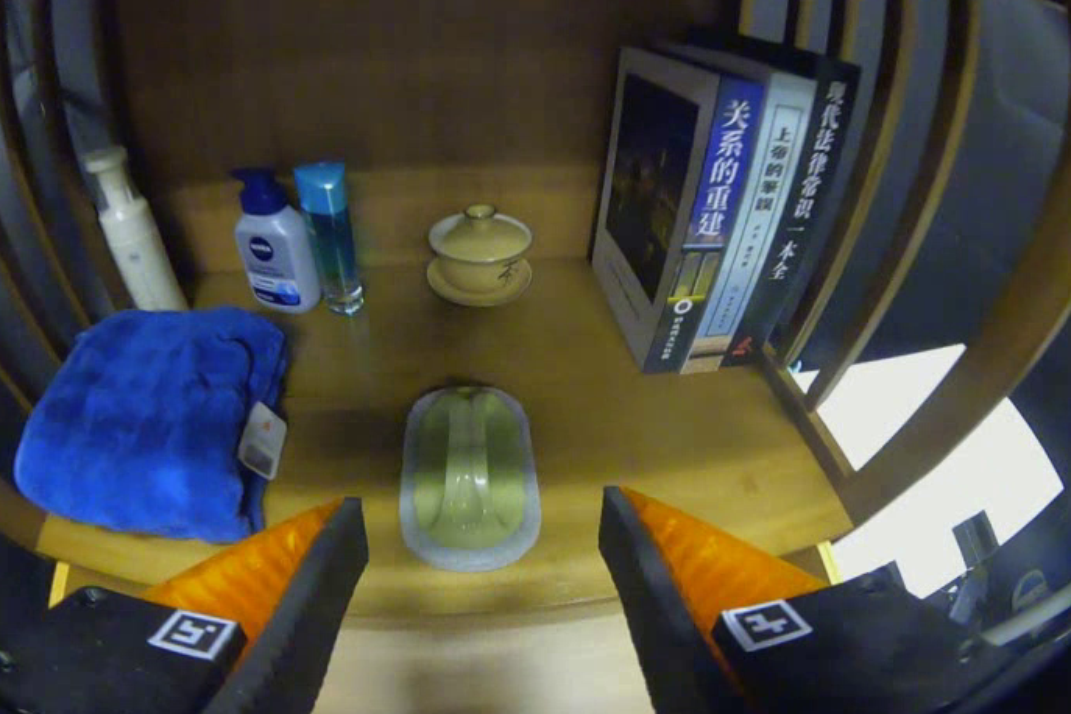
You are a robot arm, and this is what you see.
- gripper aperture needed for the lidded box @ (471, 479)? (Unit: centimetres) Round it.
- 8 centimetres
- What's the distance to the counter @ (688, 441) from the camera position? (Unit: centimetres) Round it.
- 31 centimetres
- Please estimate how far the lidded box @ (471, 479) lies from the counter @ (688, 441). (Unit: centimetres) Round it.
- 17 centimetres
